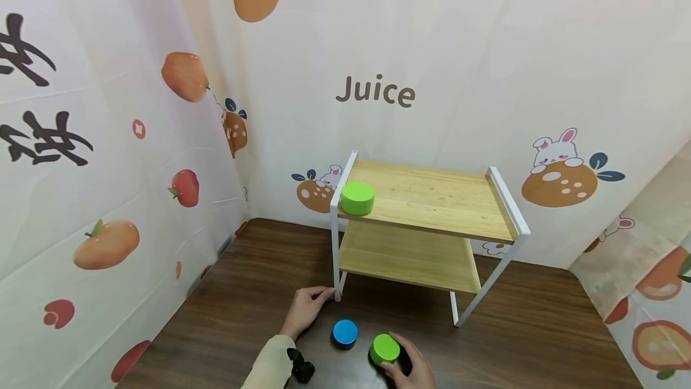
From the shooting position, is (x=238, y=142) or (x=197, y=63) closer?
(x=197, y=63)

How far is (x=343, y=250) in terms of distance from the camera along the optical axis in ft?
1.85

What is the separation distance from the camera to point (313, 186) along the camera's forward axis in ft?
2.28

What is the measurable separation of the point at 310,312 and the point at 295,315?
0.03m

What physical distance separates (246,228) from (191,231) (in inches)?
8.58

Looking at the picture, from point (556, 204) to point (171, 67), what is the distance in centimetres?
86.2

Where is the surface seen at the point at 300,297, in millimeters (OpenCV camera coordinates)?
(-100, 253, 557)

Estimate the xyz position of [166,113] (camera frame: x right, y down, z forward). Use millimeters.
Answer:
(-341, -171, 477)

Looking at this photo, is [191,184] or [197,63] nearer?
[197,63]

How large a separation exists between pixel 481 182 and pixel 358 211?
0.28m

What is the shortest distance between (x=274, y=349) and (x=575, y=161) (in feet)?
2.37

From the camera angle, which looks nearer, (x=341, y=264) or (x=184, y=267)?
(x=341, y=264)

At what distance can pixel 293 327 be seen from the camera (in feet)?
1.68

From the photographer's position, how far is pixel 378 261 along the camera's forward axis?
21.21 inches

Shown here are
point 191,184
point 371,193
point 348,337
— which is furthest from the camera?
point 191,184

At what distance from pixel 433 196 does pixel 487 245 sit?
0.41 meters

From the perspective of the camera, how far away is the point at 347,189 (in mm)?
413

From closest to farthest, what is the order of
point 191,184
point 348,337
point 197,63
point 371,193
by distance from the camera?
point 371,193, point 197,63, point 348,337, point 191,184

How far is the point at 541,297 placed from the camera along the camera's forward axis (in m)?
0.63

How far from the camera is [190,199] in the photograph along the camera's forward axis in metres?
0.59

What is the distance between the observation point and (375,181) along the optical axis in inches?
19.09

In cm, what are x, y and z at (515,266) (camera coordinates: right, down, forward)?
(49.6, 23.2, 73.1)

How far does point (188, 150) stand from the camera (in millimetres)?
548
